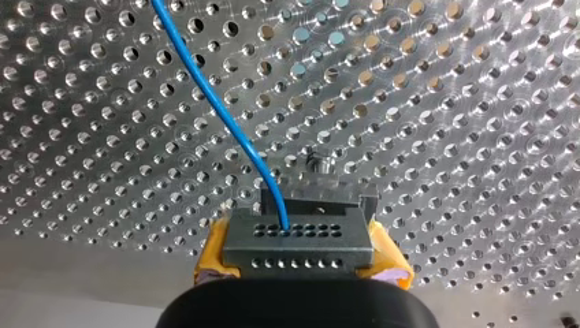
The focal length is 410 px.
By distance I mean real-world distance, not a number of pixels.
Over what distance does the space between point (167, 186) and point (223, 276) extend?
19.5cm

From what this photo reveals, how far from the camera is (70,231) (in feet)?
1.06

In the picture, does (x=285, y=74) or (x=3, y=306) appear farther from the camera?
(x=3, y=306)

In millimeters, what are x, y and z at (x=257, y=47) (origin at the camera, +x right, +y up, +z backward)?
(-20, 74, -239)

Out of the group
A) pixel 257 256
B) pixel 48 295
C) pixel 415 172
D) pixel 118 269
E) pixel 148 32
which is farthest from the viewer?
pixel 48 295

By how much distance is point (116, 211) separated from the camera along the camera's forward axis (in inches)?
12.21

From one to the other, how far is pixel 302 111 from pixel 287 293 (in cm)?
18.6

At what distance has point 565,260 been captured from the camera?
0.971ft

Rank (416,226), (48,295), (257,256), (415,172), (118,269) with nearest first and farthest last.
(257,256)
(415,172)
(416,226)
(118,269)
(48,295)

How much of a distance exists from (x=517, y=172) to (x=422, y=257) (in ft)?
0.29

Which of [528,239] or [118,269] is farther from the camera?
[118,269]

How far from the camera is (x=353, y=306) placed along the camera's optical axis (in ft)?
0.26

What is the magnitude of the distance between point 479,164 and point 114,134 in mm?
240

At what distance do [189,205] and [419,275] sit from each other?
18.1 cm

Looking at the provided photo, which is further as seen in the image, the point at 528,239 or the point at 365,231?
the point at 528,239

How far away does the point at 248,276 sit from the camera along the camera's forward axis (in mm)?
116

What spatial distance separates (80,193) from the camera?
305mm

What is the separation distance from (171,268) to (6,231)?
5.31 inches

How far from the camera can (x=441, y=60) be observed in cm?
23.4

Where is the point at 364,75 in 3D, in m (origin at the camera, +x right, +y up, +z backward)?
(0.043, 0.059, -0.242)

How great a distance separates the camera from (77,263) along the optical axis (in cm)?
34.2

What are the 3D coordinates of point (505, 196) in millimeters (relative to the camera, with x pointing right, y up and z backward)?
(142, -14, -274)

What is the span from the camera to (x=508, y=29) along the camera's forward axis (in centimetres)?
22.2
